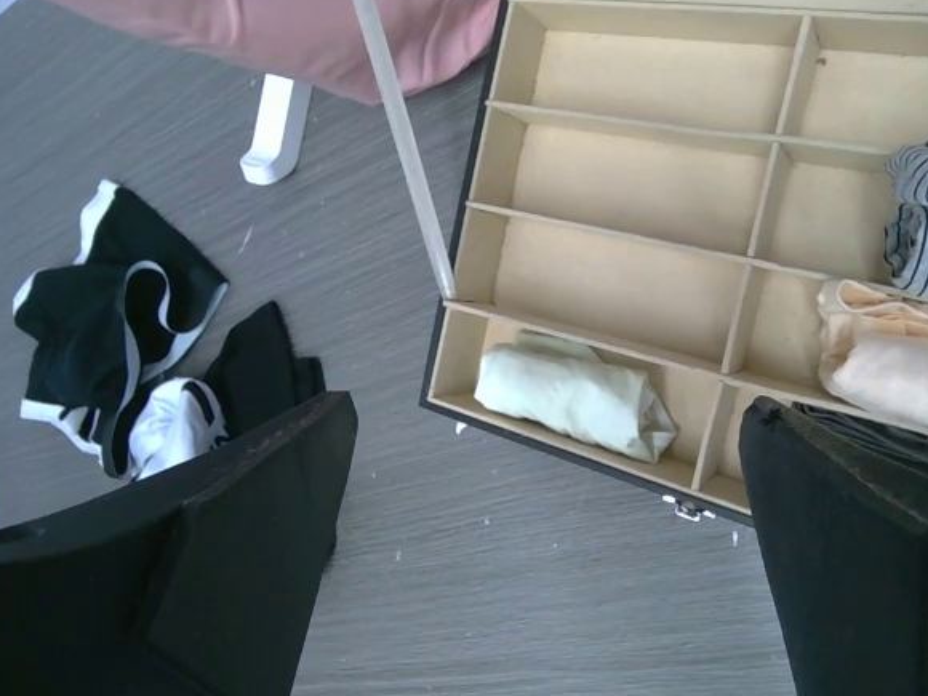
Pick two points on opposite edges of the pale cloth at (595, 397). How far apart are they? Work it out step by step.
Physical size ≈ 11.1 cm
Endpoints: (482, 358), (672, 424)
Apparent size = sqrt((672 - 482)^2 + (424 - 358)^2) = 201 px
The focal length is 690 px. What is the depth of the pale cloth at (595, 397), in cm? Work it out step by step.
Depth = focal length * physical size / apparent size = 690 * 11.1 / 201 = 38.1 cm
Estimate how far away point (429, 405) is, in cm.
40.9
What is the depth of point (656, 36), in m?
0.388
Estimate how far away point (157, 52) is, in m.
0.588
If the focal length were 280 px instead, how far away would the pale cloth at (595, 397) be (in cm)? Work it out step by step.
Depth = focal length * physical size / apparent size = 280 * 11.1 / 201 = 15.5 cm
